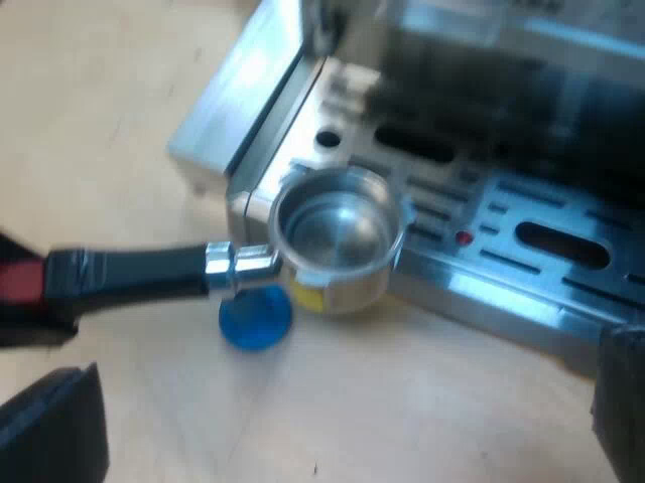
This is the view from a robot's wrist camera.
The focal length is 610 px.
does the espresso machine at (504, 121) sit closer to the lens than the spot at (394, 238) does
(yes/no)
no
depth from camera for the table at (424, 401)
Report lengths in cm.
~39.6cm
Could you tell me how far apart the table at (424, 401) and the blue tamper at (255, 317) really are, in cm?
~12.2cm
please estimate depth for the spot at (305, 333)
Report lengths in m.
~0.423m
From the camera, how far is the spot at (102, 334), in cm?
~44.0cm
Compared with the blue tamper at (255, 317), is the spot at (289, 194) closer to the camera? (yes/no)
yes
